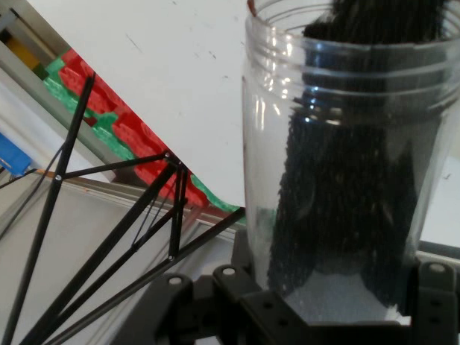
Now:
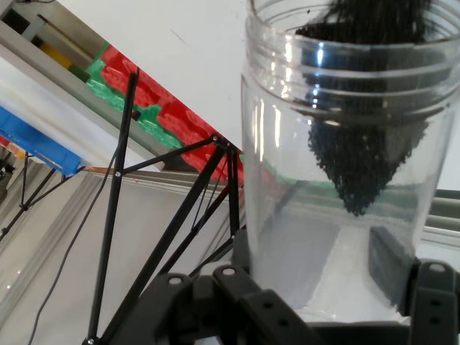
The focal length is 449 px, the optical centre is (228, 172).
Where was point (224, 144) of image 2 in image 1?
[176, 162]
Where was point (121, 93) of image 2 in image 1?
[76, 96]
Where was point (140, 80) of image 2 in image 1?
[97, 84]
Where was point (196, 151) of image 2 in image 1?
[148, 166]
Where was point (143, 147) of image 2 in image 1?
[95, 156]
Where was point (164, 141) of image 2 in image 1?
[117, 151]
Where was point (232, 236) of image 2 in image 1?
[169, 256]
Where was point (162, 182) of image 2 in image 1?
[112, 194]
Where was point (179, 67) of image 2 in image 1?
[132, 75]
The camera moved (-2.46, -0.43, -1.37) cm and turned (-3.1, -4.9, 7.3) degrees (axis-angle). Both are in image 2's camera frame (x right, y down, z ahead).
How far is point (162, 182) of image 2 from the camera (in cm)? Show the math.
Same point in image 1: (112, 194)
Lens distortion: small
Corrected for the turn = (112, 194) rotated by (3.1, 4.9, -7.3) degrees = (154, 181)
Disparity in x = 154 - 162 = -8 px, too small to triangulate
Estimated depth ≈ 171.3 cm
